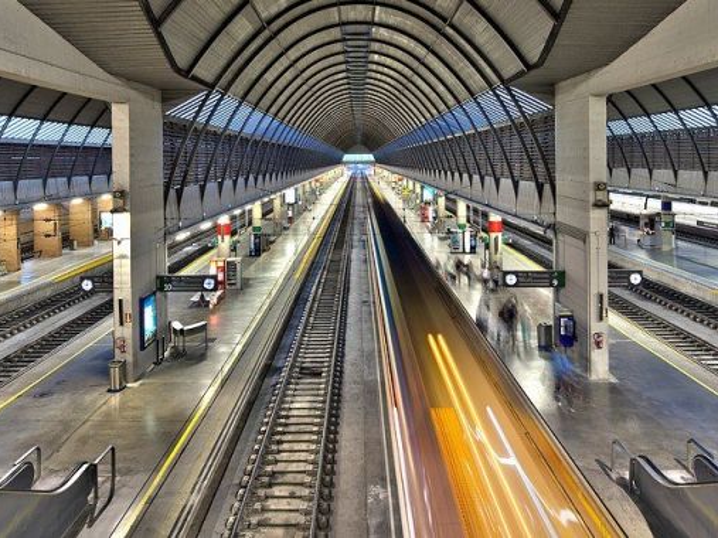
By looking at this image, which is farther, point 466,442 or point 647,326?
point 647,326

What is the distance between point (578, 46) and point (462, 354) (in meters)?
10.3

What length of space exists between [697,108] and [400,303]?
56.4 feet

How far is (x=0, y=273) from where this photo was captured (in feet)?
113

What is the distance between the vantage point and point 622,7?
14.1m

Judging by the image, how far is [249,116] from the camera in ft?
122

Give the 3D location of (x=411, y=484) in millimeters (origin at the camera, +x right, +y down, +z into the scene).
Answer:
(973, 4011, 11839)

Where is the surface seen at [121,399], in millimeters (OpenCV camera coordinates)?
(-6508, 3585, 17416)

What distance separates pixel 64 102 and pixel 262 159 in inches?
788

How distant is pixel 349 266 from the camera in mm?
42717

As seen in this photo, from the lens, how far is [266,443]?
570 inches

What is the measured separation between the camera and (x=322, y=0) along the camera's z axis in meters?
26.9

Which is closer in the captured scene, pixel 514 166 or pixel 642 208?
pixel 514 166

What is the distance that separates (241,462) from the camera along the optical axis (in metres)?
13.9

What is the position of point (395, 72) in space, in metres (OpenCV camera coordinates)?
(2.53, -13.45, 43.73)

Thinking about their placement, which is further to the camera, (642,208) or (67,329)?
(642,208)

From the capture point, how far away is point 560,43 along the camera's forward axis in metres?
16.5

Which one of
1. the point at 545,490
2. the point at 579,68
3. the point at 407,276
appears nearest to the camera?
the point at 545,490

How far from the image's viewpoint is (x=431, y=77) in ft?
123

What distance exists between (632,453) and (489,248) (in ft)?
74.4

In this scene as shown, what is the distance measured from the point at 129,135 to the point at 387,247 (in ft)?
112

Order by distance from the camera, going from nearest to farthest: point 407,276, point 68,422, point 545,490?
point 545,490
point 68,422
point 407,276

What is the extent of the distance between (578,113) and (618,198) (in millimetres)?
39462
